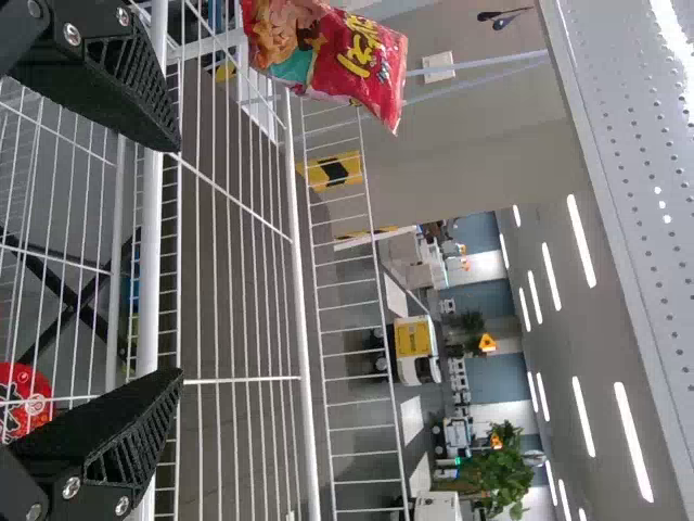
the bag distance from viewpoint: 48 cm
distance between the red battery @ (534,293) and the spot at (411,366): no red battery in view
